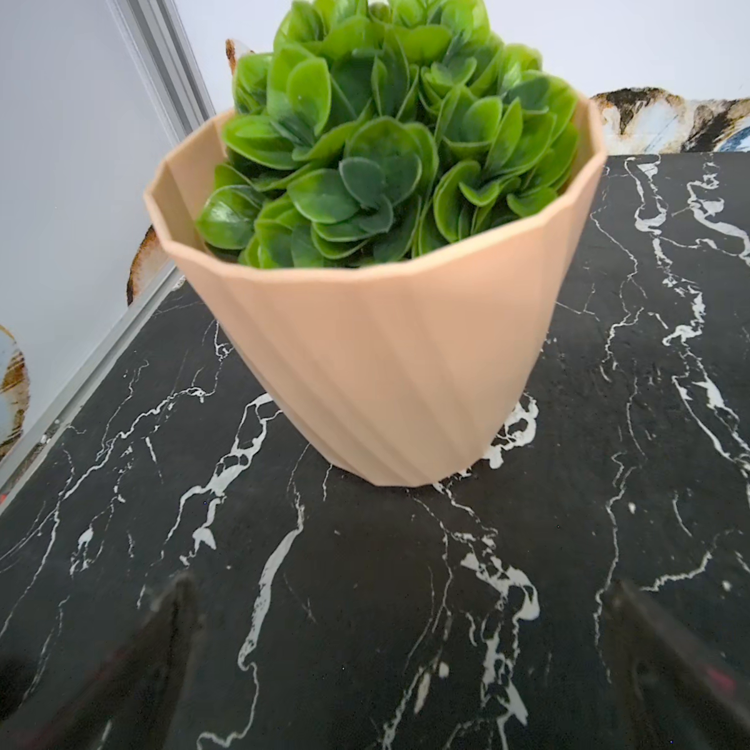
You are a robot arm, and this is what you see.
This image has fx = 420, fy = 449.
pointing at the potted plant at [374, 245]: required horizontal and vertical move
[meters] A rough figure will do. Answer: Left: 0.01 m / up: 0.06 m
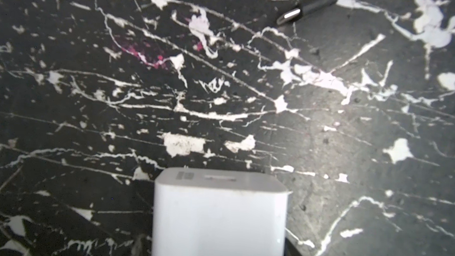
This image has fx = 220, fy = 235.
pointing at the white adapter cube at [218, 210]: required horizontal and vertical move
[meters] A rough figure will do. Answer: Right: 0.00 m / up: 0.03 m
